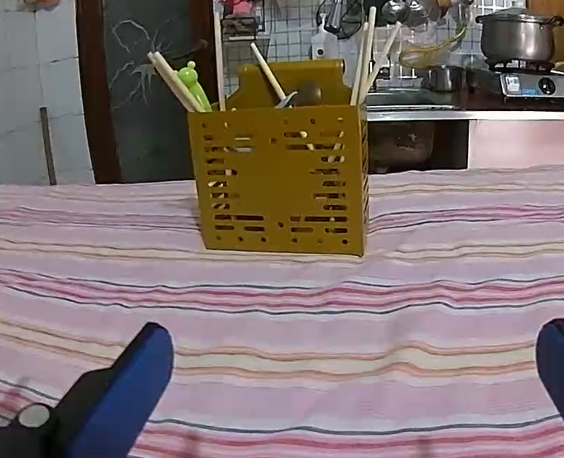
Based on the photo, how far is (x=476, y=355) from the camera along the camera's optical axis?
0.24 meters

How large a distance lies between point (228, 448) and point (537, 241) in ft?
1.02

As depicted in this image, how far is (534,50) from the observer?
1.09 m

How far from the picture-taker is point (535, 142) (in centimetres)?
108.4

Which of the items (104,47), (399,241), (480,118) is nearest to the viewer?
(399,241)

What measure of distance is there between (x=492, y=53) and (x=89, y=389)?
1.40m

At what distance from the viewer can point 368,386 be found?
232 millimetres

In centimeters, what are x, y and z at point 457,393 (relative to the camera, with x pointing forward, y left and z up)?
(21.5, -9.1, -9.1)

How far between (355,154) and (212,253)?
0.16m

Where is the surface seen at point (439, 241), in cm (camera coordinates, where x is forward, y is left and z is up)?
(37.5, -13.8, -1.3)

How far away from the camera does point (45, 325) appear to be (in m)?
0.31

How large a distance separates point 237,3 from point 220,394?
5.087 feet

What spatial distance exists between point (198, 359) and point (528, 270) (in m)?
0.25

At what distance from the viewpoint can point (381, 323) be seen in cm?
28.2

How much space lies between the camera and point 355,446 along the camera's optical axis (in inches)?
7.68

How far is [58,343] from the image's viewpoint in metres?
0.29

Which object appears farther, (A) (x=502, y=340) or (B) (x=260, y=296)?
(B) (x=260, y=296)

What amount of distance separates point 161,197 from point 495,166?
0.94 metres

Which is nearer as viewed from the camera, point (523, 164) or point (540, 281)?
point (540, 281)

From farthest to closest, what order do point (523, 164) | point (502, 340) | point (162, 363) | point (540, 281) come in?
point (523, 164) > point (540, 281) > point (502, 340) > point (162, 363)

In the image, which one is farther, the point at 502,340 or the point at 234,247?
the point at 234,247

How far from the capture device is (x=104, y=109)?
1765mm

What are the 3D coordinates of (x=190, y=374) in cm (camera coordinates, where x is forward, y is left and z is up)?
(25.7, 5.8, -8.8)
